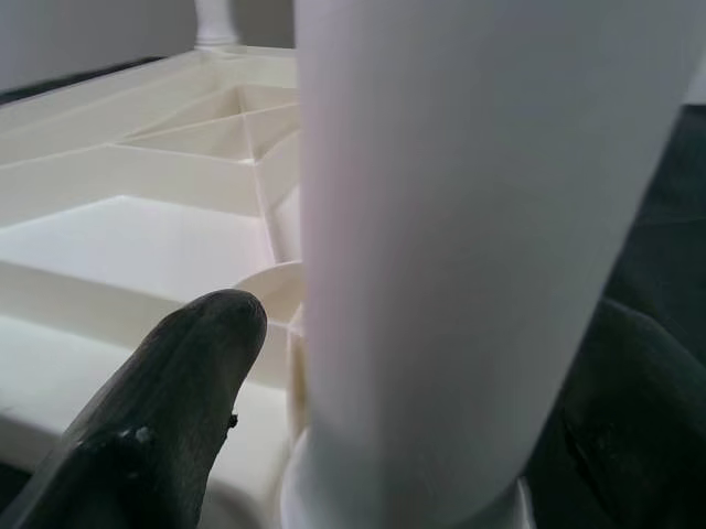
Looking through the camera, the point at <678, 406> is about 0.060 m away.
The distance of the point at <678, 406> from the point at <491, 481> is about 0.027 m.
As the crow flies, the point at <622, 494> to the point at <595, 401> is 0.013 m.
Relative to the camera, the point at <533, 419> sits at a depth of 0.057 m.
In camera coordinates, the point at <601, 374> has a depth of 0.069 m.
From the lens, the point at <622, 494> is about 0.064 m away.
